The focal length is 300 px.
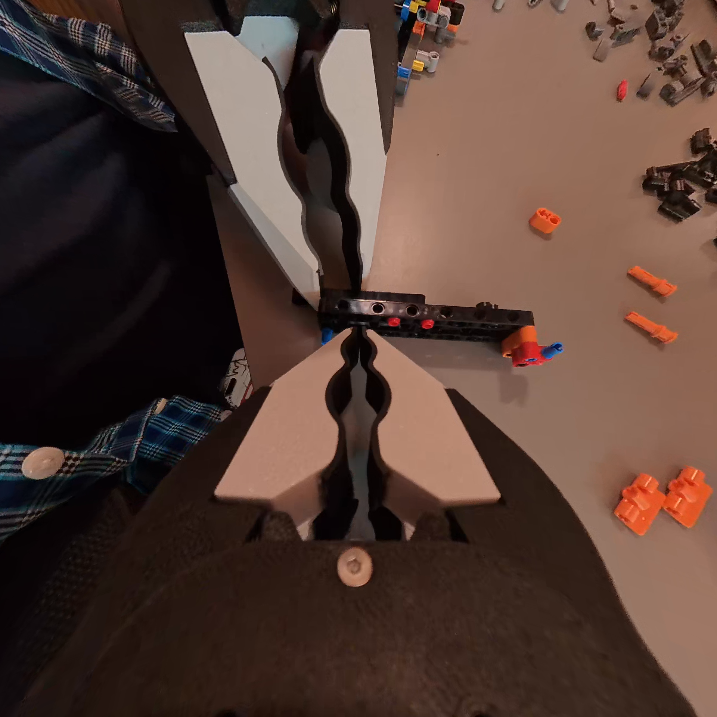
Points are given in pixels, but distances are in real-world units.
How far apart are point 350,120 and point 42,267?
0.141m

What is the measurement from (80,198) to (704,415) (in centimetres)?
32.8

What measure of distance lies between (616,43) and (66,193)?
38.7 cm

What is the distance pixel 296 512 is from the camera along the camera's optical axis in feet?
0.222

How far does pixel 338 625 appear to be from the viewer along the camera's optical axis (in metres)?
0.043

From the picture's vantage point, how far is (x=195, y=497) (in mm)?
63

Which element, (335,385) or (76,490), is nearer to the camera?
(335,385)

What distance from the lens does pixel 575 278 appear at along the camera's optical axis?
0.178 metres

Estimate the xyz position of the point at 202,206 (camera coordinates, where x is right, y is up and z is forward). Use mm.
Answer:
(-98, 96, 190)

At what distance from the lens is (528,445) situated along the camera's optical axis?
15.1cm

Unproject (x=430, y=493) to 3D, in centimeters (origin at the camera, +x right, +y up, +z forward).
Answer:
(1.6, -2.9, 6.5)

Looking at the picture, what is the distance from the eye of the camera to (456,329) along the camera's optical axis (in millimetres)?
153

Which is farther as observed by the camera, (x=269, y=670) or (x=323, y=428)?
(x=323, y=428)

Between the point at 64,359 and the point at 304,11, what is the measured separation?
0.171 m

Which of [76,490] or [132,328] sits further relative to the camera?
[132,328]

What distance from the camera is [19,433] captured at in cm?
12.5

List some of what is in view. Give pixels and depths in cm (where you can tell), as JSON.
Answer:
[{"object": "blue pin", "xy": [326, 334]}, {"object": "blue axle", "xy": [553, 348], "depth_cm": 13.7}, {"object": "small connector", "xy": [545, 220], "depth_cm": 17.9}, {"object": "partly built multicoloured model", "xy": [418, 34], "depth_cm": 21.6}, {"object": "orange-and-red connector", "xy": [521, 347], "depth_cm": 14.4}, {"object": "counter", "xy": [463, 254], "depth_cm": 17.9}]

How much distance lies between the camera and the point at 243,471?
2.70 inches
